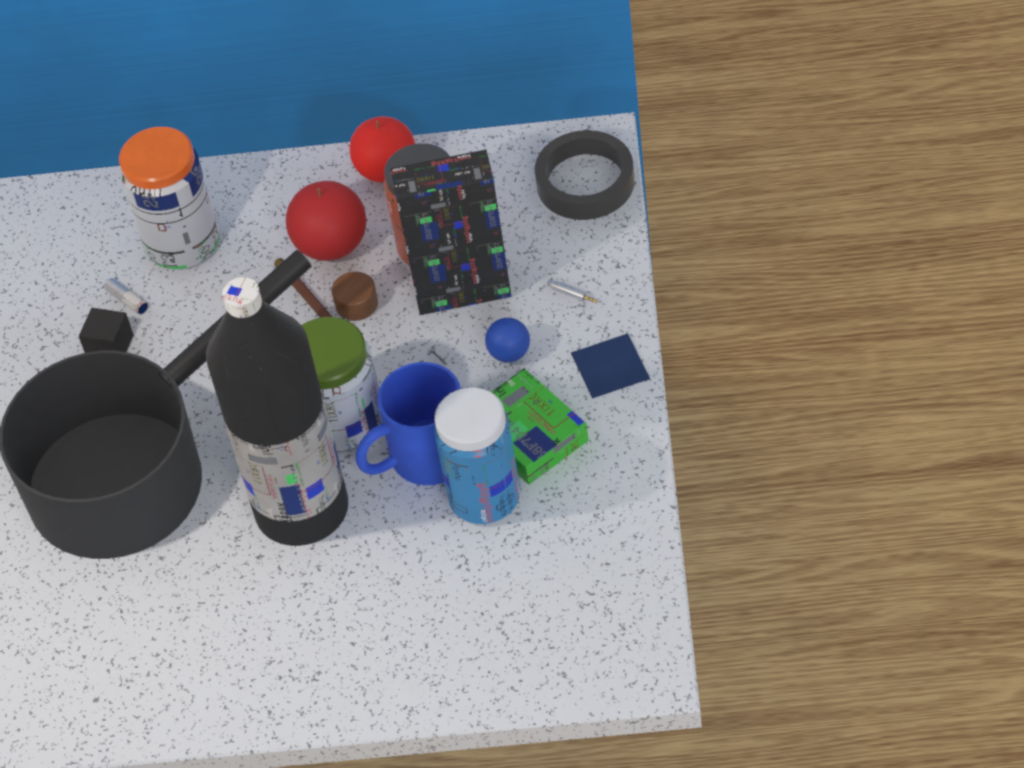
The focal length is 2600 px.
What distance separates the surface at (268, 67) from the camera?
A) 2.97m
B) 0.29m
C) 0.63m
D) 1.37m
A) 2.97m
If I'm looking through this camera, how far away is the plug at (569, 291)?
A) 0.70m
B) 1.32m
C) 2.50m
C) 2.50m
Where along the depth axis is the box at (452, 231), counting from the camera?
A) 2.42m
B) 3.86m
A) 2.42m
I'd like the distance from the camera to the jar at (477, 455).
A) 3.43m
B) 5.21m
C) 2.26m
C) 2.26m
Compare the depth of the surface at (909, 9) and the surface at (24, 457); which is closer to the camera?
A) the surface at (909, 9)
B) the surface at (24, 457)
B) the surface at (24, 457)
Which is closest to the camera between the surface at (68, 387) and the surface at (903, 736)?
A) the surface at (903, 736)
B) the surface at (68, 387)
B) the surface at (68, 387)
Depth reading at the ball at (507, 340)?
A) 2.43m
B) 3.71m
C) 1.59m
A) 2.43m
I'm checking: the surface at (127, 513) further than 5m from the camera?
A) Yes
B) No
B) No
